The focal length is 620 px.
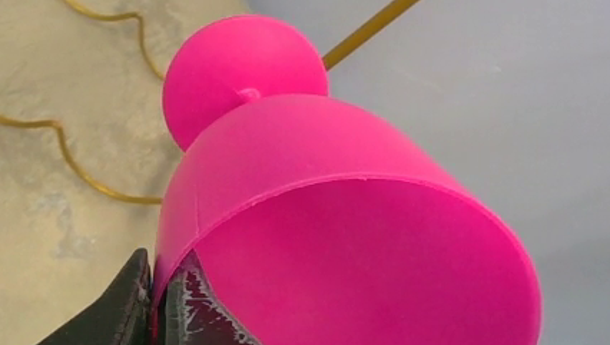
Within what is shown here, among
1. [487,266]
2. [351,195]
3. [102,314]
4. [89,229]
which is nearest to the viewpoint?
[102,314]

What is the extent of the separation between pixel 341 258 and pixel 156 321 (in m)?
0.098

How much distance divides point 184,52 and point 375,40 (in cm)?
47.0

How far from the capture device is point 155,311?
0.111m

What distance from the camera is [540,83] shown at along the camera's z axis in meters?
0.638

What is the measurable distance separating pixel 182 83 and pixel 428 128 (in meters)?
0.487

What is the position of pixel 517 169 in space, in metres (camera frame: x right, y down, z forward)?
(0.216, -0.004, 0.683)

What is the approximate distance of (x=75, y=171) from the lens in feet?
1.523

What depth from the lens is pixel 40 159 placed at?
0.447 meters

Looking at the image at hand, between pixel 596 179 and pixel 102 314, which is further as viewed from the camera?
pixel 596 179

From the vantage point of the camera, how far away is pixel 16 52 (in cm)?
46.8

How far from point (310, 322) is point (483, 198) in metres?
0.567

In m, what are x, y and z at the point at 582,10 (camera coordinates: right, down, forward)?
(0.244, -0.146, 0.594)

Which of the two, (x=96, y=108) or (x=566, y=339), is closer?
(x=96, y=108)

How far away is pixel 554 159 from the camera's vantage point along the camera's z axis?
660 millimetres

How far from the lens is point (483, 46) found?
0.650m

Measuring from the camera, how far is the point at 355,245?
0.189m

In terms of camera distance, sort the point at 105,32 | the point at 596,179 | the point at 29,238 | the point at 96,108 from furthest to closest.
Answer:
the point at 596,179, the point at 105,32, the point at 96,108, the point at 29,238

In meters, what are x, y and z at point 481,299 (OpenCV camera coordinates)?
(0.040, 0.030, 0.154)

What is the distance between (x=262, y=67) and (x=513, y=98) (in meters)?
0.451

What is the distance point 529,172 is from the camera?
2.227 ft

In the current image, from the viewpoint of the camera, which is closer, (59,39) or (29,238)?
(29,238)

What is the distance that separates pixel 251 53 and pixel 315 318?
0.126m
